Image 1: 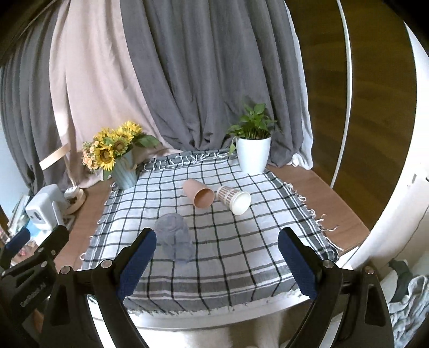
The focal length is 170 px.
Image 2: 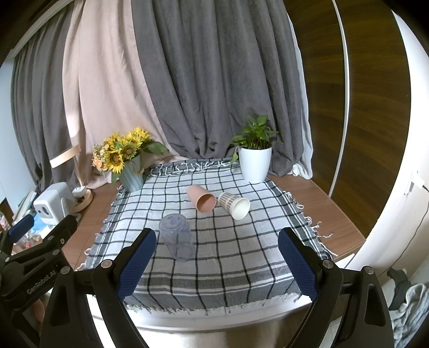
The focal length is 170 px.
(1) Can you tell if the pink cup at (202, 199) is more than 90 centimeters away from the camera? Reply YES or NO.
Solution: NO.
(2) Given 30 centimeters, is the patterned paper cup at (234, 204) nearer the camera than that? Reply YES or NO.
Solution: NO.
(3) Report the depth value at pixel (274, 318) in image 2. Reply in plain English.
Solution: Estimated at 45 centimeters.
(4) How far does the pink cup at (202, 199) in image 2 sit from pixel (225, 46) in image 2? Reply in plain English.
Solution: approx 67 centimeters
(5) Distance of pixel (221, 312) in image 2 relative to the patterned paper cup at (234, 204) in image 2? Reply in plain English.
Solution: Somewhere around 38 centimeters.
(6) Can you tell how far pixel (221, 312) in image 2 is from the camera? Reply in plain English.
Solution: Around 43 centimeters.
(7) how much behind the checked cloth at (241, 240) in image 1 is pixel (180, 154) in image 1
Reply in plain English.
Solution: Estimated 37 centimeters.
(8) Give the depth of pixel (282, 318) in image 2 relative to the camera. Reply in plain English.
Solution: The depth is 44 centimeters.
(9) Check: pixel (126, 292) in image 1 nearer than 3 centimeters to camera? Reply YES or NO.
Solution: NO.
